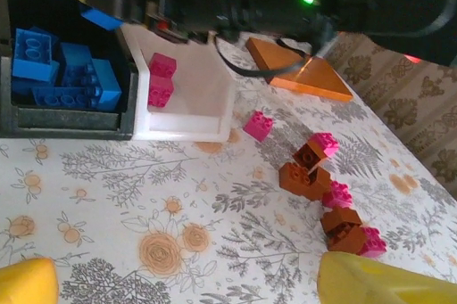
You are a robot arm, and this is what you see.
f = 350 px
If this scene were split into depth-ordered layers for compositing, would the layer for the blue brick located at (33,52) sit above the layer for the pink brick located at (260,125)?
=> Yes
If this image were projected onto a thin screen and watched from behind the screen, would the pink brick located at (260,125) appear to the right or left of the blue brick located at (33,52)?
=> Left
Would the blue brick located at (33,52) have to move rightward in the picture to reach its centre?
=> Yes
